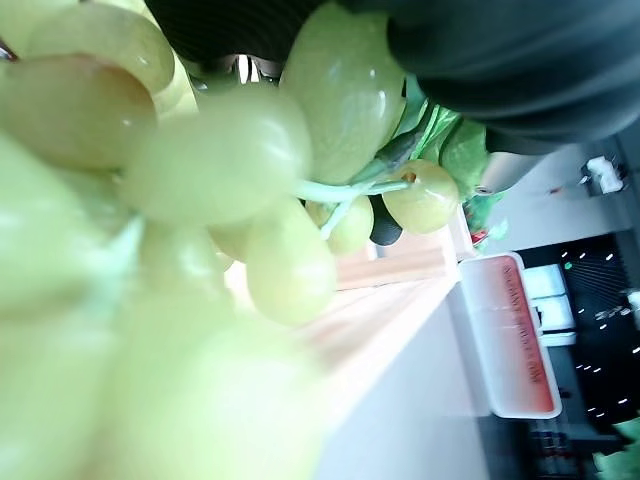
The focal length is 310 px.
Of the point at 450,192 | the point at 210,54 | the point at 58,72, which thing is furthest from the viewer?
the point at 450,192

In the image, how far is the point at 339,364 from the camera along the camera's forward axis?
0.324 feet

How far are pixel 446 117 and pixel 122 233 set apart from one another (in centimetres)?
10.2

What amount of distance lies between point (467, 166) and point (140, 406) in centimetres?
10.9

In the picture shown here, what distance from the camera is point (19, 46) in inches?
3.33

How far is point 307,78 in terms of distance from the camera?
60 mm

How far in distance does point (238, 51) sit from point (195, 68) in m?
0.020

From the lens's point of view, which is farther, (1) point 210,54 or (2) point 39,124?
(1) point 210,54

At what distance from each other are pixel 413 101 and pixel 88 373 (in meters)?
0.085

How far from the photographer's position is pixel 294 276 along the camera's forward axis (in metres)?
0.069

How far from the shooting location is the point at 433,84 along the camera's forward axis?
0.192ft

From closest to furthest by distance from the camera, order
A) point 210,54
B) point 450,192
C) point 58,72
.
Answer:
point 58,72
point 210,54
point 450,192

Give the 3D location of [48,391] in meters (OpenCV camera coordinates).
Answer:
(-0.042, 0.020, 0.047)

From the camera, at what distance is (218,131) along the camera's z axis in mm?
57

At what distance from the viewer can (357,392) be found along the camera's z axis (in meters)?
0.097

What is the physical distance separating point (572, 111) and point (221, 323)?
0.073 meters

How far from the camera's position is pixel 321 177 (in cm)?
7.0

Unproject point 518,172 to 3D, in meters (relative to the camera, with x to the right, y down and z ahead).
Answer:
(0.059, -0.027, 0.098)

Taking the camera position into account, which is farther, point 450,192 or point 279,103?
point 450,192

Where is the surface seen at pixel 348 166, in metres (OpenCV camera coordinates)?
(0.005, -0.020, 0.069)

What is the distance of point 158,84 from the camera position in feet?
0.245

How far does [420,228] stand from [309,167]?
66 millimetres

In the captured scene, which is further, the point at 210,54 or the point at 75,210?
the point at 210,54
